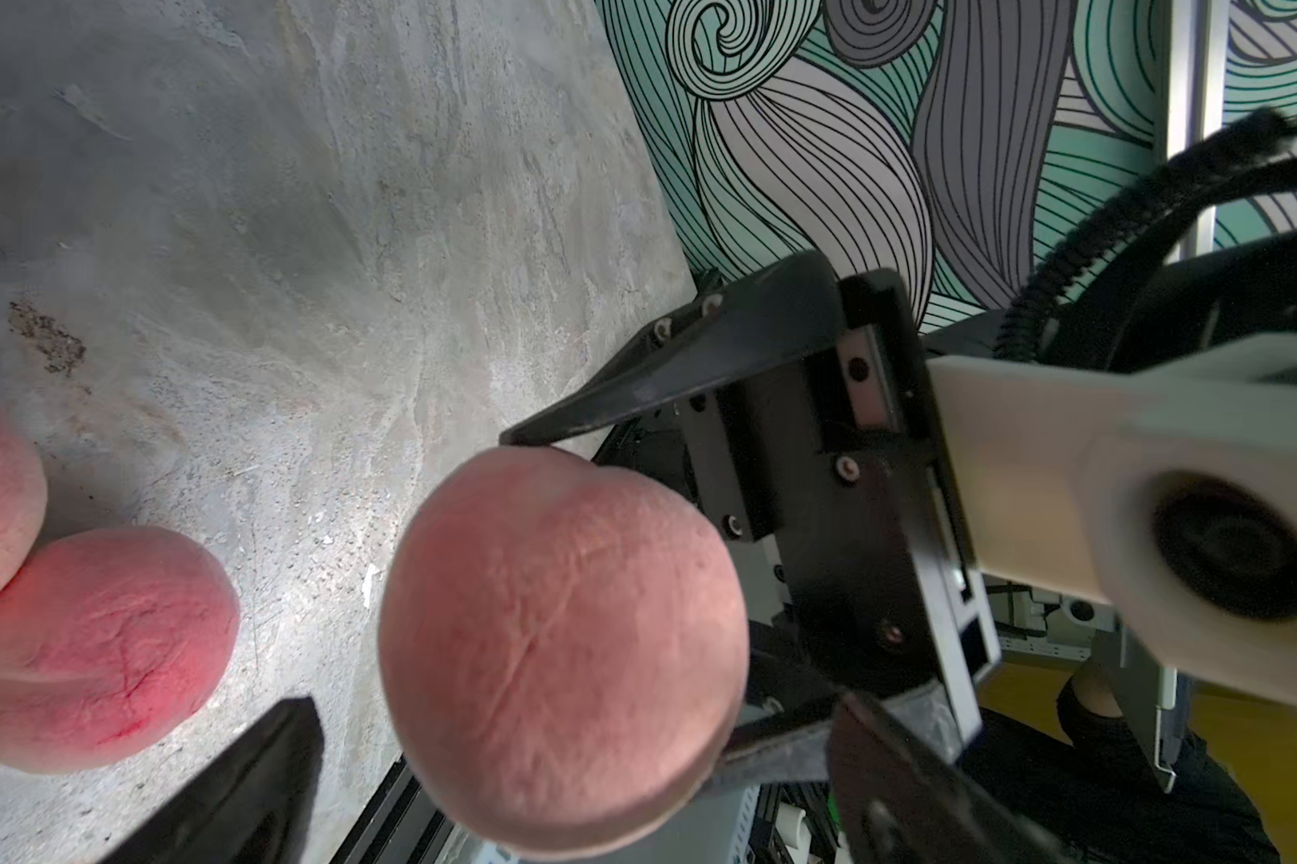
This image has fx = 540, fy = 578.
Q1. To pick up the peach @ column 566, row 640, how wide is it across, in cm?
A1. Approximately 6.8 cm.

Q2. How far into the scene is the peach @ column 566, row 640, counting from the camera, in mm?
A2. Roughly 89 mm from the viewpoint.

